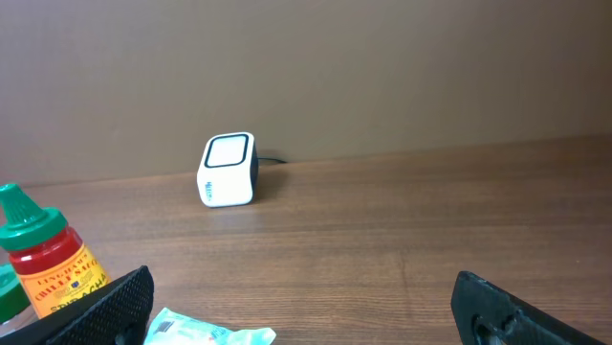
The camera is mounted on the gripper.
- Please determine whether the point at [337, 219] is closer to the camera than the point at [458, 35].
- yes
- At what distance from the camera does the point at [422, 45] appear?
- about 53.0 centimeters
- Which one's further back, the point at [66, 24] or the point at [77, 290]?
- the point at [66, 24]
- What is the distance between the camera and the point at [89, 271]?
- about 24.8 centimeters
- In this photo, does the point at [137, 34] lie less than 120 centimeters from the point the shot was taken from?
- yes
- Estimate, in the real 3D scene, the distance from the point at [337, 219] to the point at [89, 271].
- about 29.5 centimeters
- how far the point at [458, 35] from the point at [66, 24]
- about 69.7 centimeters
